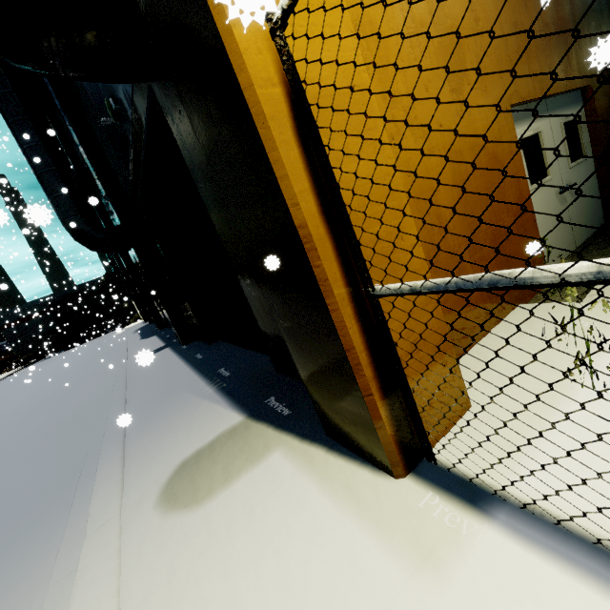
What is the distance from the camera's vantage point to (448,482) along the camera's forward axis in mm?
2027

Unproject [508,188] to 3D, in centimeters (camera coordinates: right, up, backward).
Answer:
(262, 150, -392)

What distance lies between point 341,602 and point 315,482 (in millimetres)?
874

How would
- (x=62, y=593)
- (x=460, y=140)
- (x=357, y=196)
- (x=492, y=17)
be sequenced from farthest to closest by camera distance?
1. (x=492, y=17)
2. (x=460, y=140)
3. (x=62, y=593)
4. (x=357, y=196)

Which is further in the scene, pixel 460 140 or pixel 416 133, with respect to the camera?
pixel 460 140

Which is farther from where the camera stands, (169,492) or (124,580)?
(169,492)

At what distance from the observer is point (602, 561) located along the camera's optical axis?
4.53 feet

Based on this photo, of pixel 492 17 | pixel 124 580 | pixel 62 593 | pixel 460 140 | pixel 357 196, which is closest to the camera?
pixel 357 196

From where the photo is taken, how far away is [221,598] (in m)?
1.90

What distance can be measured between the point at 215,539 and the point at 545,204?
6.04 meters

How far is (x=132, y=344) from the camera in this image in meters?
17.8

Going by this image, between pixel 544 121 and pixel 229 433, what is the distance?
21.4ft

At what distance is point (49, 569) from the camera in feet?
10.3

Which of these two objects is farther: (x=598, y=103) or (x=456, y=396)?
(x=598, y=103)

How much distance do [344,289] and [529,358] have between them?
2200mm

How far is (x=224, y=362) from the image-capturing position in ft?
22.3

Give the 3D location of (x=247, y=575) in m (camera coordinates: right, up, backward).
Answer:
(-0.37, -1.75, -1.97)

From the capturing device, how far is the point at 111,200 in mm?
9828

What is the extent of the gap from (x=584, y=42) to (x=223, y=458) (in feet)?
28.3

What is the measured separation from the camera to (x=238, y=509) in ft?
8.29

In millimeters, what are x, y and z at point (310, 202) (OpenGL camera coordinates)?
(32, 616, -1835)

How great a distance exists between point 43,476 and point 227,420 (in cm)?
420

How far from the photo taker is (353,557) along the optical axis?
183cm
